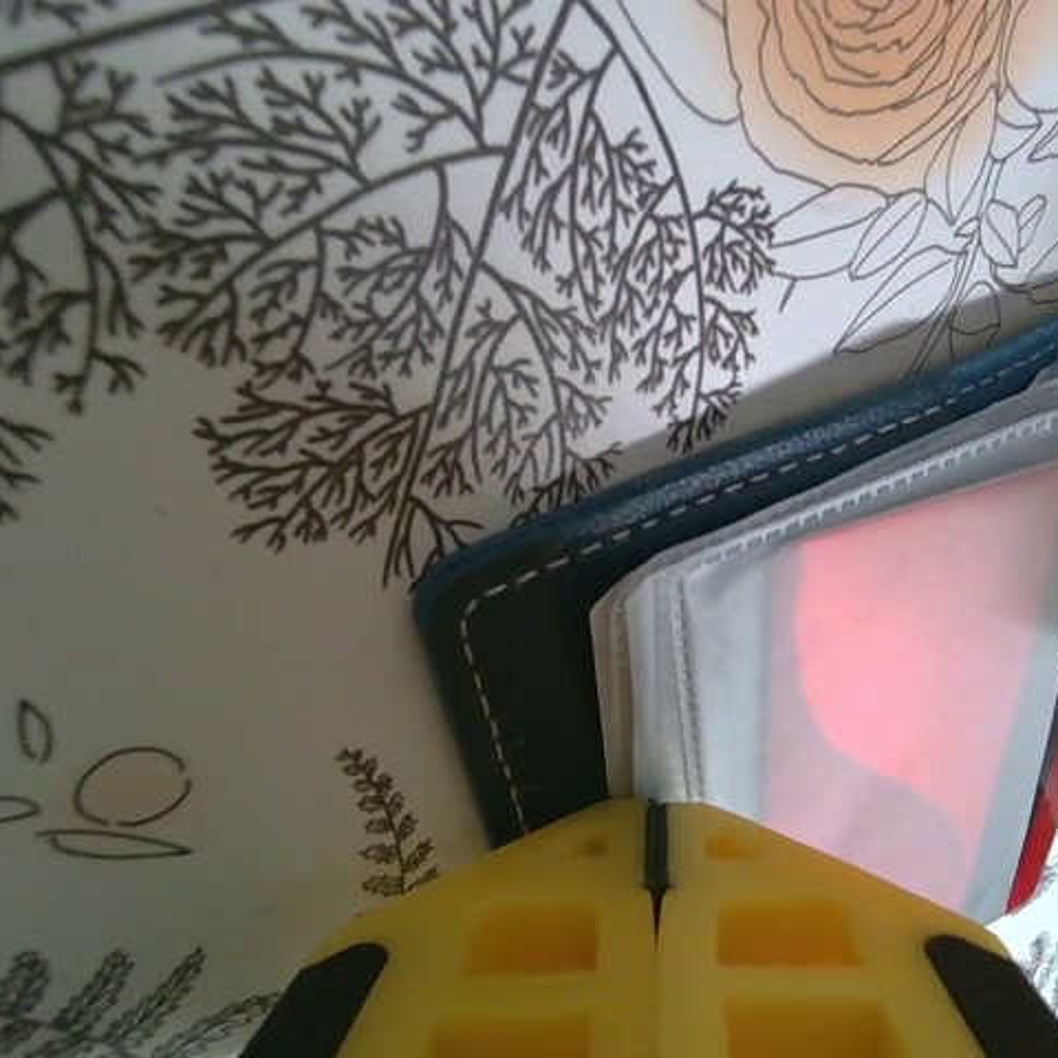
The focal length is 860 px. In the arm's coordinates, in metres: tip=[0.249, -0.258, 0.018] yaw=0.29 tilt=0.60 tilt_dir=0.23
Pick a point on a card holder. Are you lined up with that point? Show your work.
Card holder: at (501, 611)
Spot straight below the gripper: (628, 816)
Gap right in the image ≈ -0.014 m
Gap up in the image ≈ 0.034 m
Image right, in the arm's axes = (cos(yaw), sin(yaw)) = (cos(0.29), sin(0.29)) = (0.958, 0.286)
Image up, in the arm's axes = (-sin(yaw), cos(yaw)) = (-0.286, 0.958)
Move = gap right × image right + gap up × image up = -0.014 × (0.958, 0.286) + 0.034 × (-0.286, 0.958) = (-0.023, 0.029) m
New position = tip + move = (0.249, -0.258) + (-0.023, 0.029) = (0.226, -0.229) m
Length of the move = √((-0.023)² + 0.029²) = 0.037 m
Lined up (within 0.02 m)? 0.037 ≥ 0.02, so no
